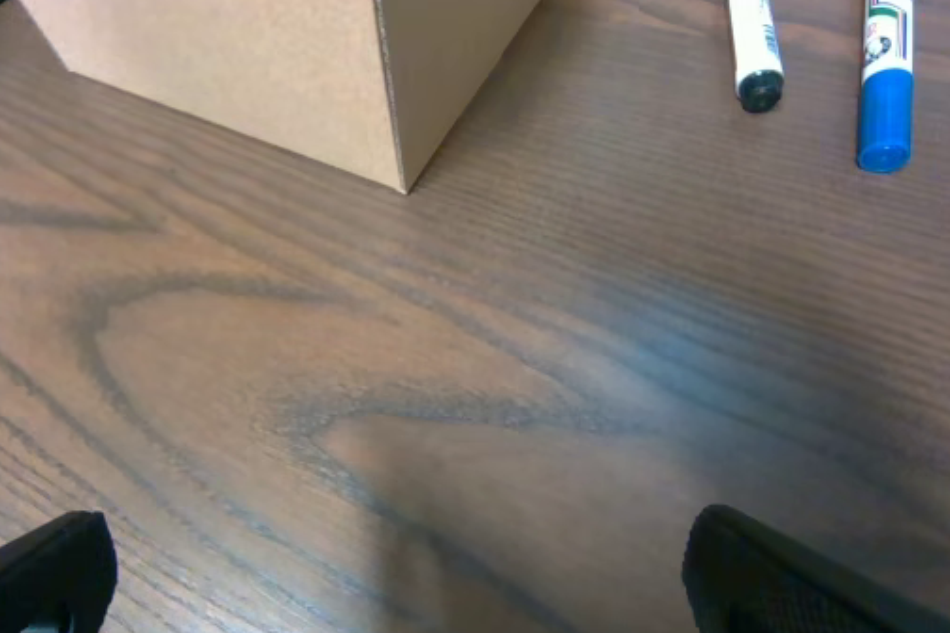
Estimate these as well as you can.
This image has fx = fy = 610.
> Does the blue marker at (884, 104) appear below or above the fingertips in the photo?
above
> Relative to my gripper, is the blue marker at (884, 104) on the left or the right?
right
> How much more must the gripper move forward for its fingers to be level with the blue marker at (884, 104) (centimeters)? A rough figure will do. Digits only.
16
